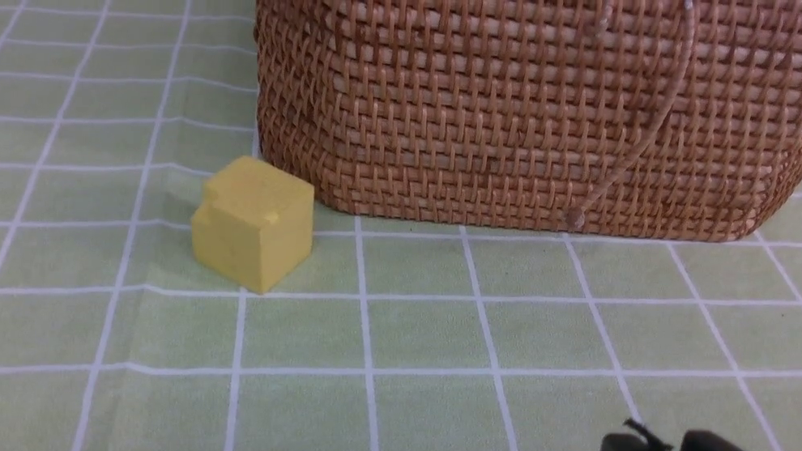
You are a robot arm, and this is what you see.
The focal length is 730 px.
The yellow cube is roughly 1.9 in across.
